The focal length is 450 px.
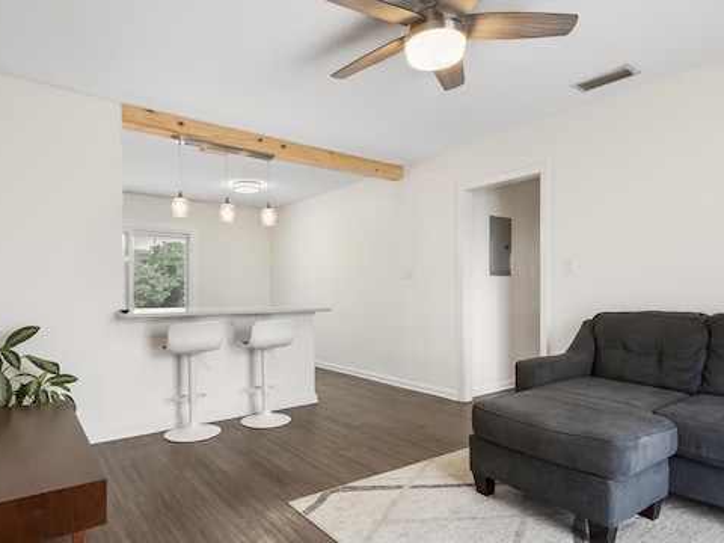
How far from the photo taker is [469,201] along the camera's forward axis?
4.59m

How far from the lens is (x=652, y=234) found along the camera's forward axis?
3.28 m

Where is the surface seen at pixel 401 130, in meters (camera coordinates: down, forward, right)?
(-1.25, 4.04, 0.35)

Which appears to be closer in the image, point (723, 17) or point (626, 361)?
point (723, 17)

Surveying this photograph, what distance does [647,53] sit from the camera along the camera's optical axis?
281 cm

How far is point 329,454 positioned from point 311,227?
13.6ft

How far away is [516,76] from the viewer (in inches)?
120

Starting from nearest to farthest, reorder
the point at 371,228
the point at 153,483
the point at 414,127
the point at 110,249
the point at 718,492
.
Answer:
1. the point at 718,492
2. the point at 153,483
3. the point at 110,249
4. the point at 414,127
5. the point at 371,228

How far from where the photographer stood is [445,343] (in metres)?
4.71

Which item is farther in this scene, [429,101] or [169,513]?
[429,101]

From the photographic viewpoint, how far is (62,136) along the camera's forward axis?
3053mm

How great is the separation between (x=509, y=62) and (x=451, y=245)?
207cm

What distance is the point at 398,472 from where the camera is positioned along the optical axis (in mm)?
2771

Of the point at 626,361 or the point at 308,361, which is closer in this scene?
the point at 626,361

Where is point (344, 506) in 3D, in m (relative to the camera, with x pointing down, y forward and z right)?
(1.22, 2.35, -0.09)

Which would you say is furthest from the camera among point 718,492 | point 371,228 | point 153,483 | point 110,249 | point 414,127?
point 371,228

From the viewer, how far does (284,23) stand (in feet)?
7.66

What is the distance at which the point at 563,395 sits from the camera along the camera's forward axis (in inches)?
101

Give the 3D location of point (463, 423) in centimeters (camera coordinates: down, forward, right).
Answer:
(125, 380, 83)

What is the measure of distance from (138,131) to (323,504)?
3068 mm

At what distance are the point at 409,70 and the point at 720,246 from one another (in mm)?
2257

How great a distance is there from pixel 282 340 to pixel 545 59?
280 cm

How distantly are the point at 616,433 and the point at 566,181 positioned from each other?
7.74 ft
